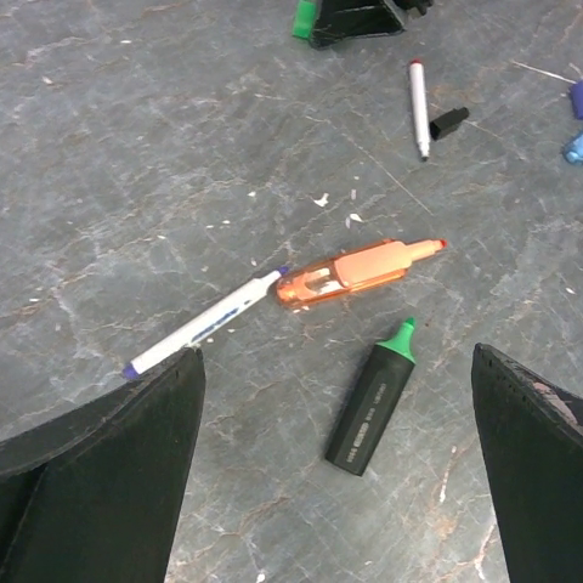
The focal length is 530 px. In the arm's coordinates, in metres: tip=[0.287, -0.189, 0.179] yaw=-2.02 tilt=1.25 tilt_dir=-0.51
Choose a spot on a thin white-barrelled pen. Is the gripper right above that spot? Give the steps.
Thin white-barrelled pen: at (202, 326)
Spot straight below the gripper: (289, 427)
Gap right in the picture: about -0.052 m
Gap up in the picture: about 0.055 m
Picture right, in the arm's axes = (cos(yaw), sin(yaw)) = (cos(-2.02), sin(-2.02)) = (-0.434, -0.901)
Picture up, in the arm's axes = (-sin(yaw), cos(yaw)) = (0.901, -0.434)
Move = gap right * picture right + gap up * picture up = -0.052 * (-0.434, -0.901) + 0.055 * (0.901, -0.434) = (0.072, 0.023) m
New position = tip + move = (0.287, -0.189) + (0.072, 0.023) = (0.359, -0.166) m
Distance to move = sqrt(0.072^2 + 0.023^2) = 0.076 m
Lined up (within 0.02 m)? 0.076 >= 0.02, so no
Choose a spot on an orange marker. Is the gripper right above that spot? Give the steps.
Orange marker: at (356, 271)
Spot straight below the gripper: (289, 427)
Gap right in the picture: about 0.038 m
Gap up in the picture: about 0.093 m
Picture right, in the arm's axes = (cos(yaw), sin(yaw)) = (cos(-2.02), sin(-2.02)) = (-0.434, -0.901)
Picture up, in the arm's axes = (-sin(yaw), cos(yaw)) = (0.901, -0.434)
Move = gap right * picture right + gap up * picture up = 0.038 * (-0.434, -0.901) + 0.093 * (0.901, -0.434) = (0.067, -0.075) m
New position = tip + move = (0.287, -0.189) + (0.067, -0.075) = (0.354, -0.264) m
Distance to move = sqrt(0.067^2 + (-0.075)^2) = 0.101 m
Lined up (within 0.02 m)? 0.101 >= 0.02, so no
